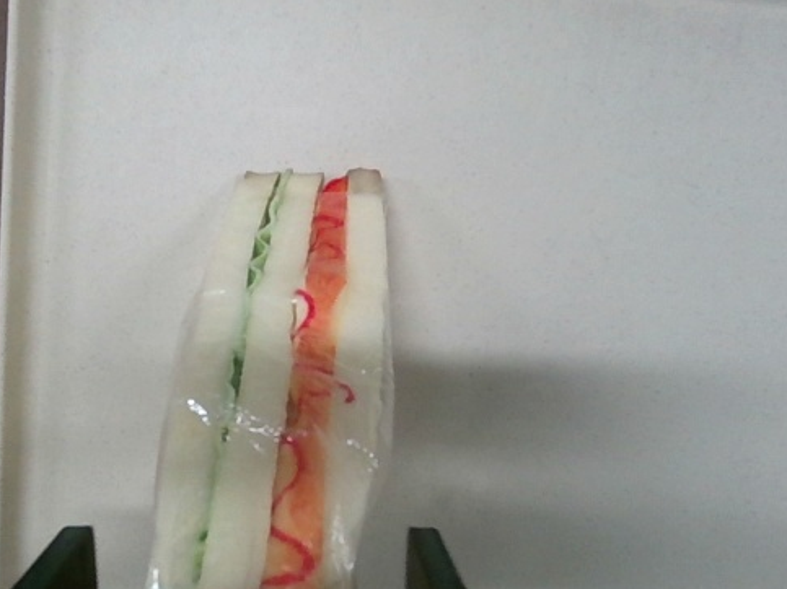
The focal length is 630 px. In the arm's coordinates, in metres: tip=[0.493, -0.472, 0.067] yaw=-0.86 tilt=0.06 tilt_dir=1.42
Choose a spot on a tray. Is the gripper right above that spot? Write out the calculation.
Tray: at (585, 119)
Spot straight below the gripper: (255, 545)
Error right in the image: about 0.105 m
Error up in the image: about 0.118 m
Image right, in the arm's axes = (cos(yaw), sin(yaw)) = (cos(-0.86), sin(-0.86)) = (0.652, -0.758)
Image up, in the arm's axes = (-sin(yaw), cos(yaw)) = (0.758, 0.652)
Move = error right * image right + error up * image up = 0.105 * (0.652, -0.758) + 0.118 * (0.758, 0.652) = (0.158, -0.003) m
New position = tip + move = (0.493, -0.472) + (0.158, -0.003) = (0.651, -0.475) m
Length of the move = sqrt(0.158^2 + (-0.003)^2) = 0.158 m
Lined up (within 0.02 m)? 0.158 >= 0.02, so no
